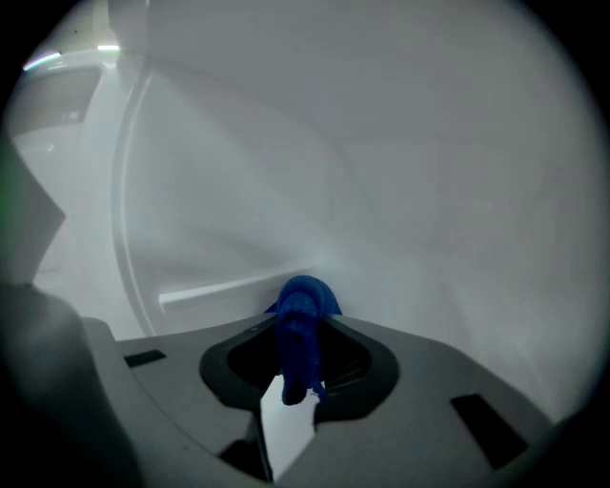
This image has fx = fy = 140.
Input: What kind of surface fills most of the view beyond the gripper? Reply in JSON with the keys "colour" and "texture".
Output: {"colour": "white to pale grey", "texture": "smooth"}
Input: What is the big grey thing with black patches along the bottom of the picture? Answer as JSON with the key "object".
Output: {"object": "part of the gripper that the camera is mounted on"}
Input: Depth to the spot at pixel [369, 335], please. In m, please.
Output: 0.066m
Input: Is the spot at [299, 334] nearer the camera than the spot at pixel [296, 285], or is it the reverse?
Output: the spot at [299, 334]
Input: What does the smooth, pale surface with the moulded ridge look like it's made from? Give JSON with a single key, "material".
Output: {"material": "probably moulded plastic or coated metal"}
